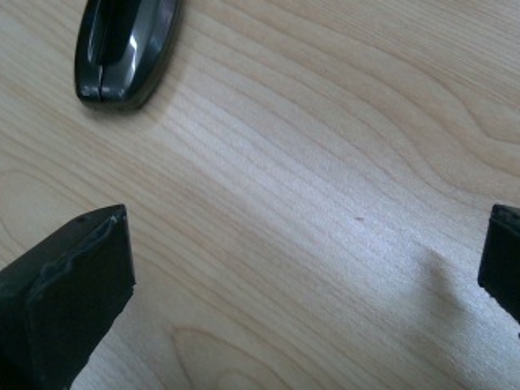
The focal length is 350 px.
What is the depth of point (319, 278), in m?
0.117
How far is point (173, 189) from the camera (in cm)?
13.4
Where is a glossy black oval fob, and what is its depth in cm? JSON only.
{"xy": [127, 31], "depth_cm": 14.2}
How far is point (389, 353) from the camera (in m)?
0.108
